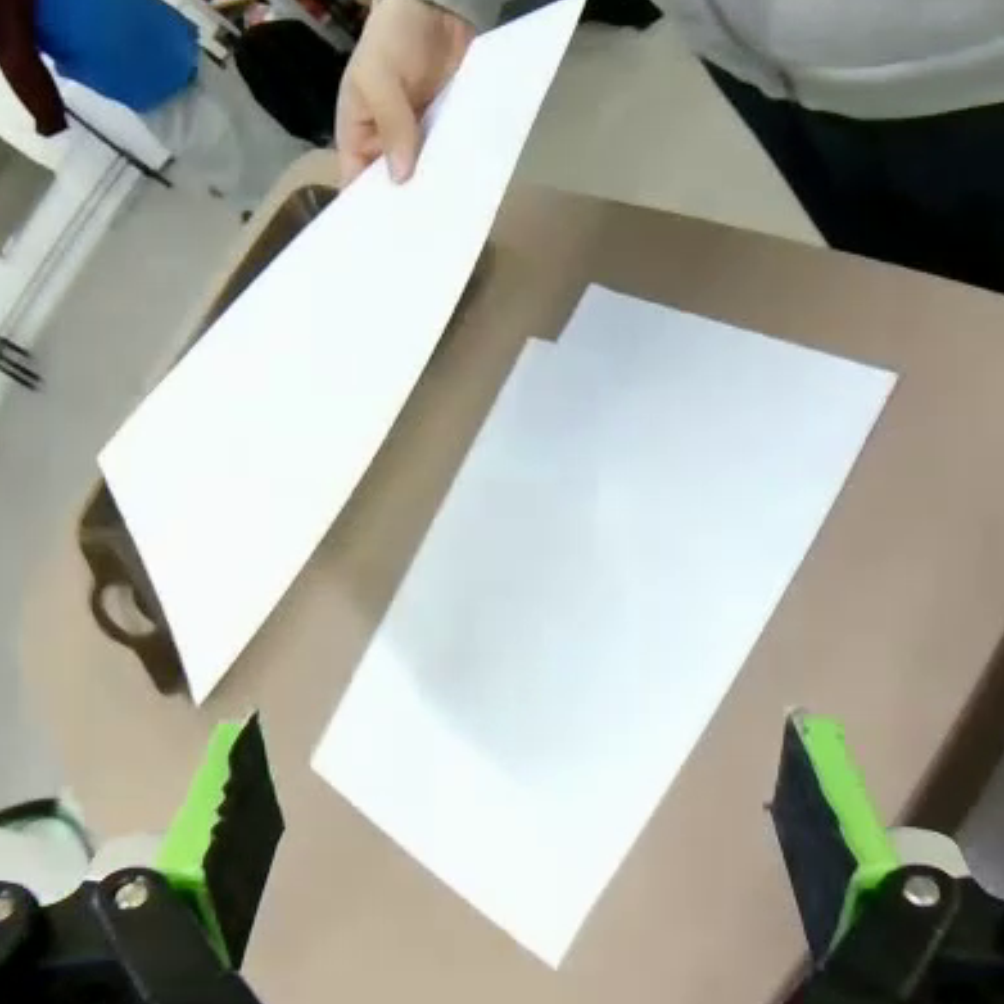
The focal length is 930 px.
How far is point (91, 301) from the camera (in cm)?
352.7
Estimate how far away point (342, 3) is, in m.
2.696
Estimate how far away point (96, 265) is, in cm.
367.8
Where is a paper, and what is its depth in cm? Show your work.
Pixel: (656, 468)
Edges: (434, 874), (732, 329)
Apparent size = √((732 − 434)² + (874 − 329)²) = 621 px
Real size ≈ 32.7 cm
Depth = focal length × real size ÷ apparent size = 930 × 32.7 ÷ 621 = 49.0 cm
